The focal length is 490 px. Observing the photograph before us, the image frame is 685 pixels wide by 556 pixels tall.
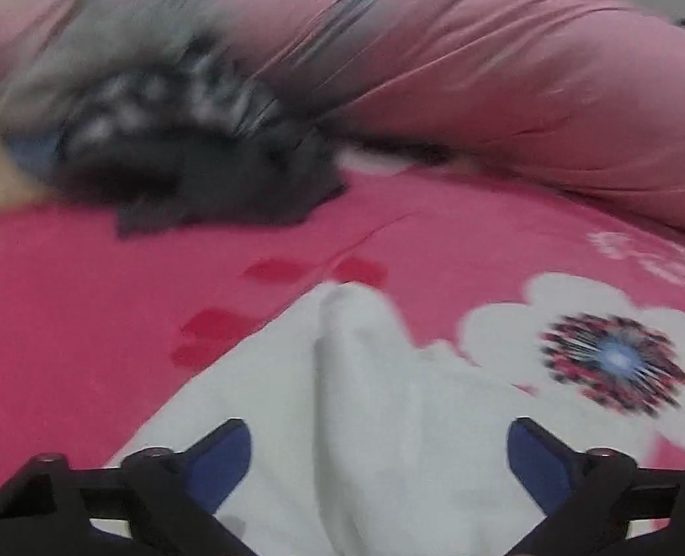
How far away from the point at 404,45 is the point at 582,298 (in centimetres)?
34.5

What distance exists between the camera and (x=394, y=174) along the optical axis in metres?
0.60

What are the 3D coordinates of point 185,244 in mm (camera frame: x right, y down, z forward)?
(-144, -32, 438)

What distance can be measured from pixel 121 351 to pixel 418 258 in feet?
0.87

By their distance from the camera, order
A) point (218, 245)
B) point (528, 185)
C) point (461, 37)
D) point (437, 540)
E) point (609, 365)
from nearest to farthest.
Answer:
1. point (437, 540)
2. point (609, 365)
3. point (218, 245)
4. point (461, 37)
5. point (528, 185)

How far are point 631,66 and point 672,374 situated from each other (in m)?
0.33

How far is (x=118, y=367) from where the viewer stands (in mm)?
301

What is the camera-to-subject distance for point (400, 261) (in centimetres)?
43.8

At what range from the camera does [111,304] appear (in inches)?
13.99

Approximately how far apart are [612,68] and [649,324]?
0.28 metres

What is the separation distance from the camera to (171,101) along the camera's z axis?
48.0 cm

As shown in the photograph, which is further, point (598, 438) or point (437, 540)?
point (598, 438)

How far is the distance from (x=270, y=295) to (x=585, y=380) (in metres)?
0.25

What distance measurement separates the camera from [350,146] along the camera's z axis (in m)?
0.66

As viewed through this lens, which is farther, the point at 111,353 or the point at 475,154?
the point at 475,154

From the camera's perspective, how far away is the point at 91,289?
36.8cm

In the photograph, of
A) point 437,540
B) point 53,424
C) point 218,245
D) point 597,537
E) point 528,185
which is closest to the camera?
point 597,537

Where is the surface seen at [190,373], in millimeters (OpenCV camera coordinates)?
(-100, 61, 307)

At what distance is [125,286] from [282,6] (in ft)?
1.30

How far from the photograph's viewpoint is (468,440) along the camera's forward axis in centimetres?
25.6

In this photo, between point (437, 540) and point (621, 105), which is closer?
point (437, 540)

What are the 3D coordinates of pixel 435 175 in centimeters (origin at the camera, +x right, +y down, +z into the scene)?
(11.6, -13.2, 61.3)

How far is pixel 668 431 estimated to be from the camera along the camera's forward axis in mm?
284
